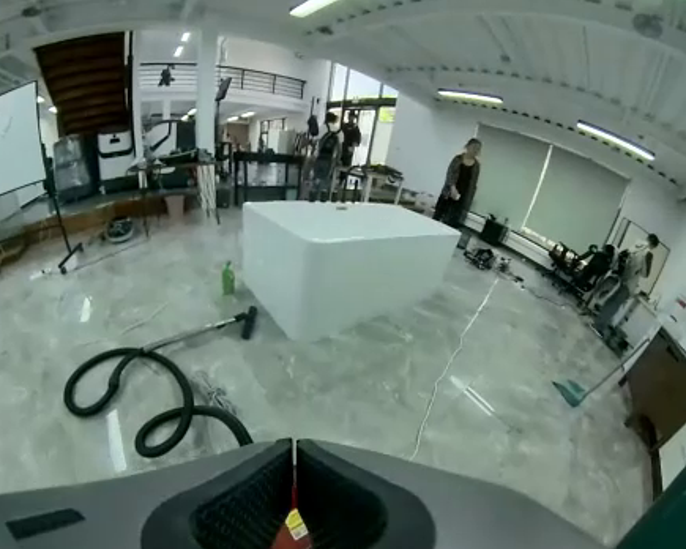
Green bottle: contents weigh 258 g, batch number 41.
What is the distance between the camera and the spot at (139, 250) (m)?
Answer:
1.85 metres.
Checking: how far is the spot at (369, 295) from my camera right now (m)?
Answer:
1.42 metres.
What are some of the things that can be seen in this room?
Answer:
There are several people, ceiling lights, window blinds, a projector screen, a broom and a green bottle.
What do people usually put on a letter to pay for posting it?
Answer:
A postage stamp
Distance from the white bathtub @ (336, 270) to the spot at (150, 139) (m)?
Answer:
3.85 metres.
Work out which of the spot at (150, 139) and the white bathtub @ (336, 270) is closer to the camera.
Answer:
The white bathtub @ (336, 270).
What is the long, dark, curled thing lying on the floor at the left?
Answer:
It looks like a vacuum cleaner hose.
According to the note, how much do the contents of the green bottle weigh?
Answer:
258 g
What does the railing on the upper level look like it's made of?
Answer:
It looks like it's made of metal.
